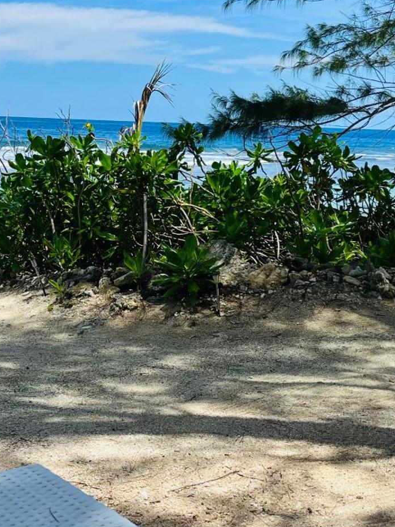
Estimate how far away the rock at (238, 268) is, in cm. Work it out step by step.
Edges: (248, 258), (220, 285)
True size ≈ 23.2 cm
Size in the image = √((248 − 220)² + (285 − 258)²) = 39 px
Focal length ≈ 730 px
Distance from the camera = focal length × true size / size in the image = 730 × 23.2 / 39 = 434.3 cm
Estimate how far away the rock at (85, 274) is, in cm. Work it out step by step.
Edges: (64, 276), (102, 275)
True size ≈ 24.1 cm
Size in the image = √((102 − 64)² + (276 − 275)²) = 38 px
Distance from the camera = focal length × true size / size in the image = 730 × 24.1 / 38 = 463.0 cm
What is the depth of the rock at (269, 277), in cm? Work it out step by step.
Edges: (247, 283), (287, 269)
True size ≈ 25.1 cm
Size in the image = √((287 − 247)² + (283 − 269)²) = 42 px
Distance from the camera = focal length × true size / size in the image = 730 × 25.1 / 42 = 436.3 cm
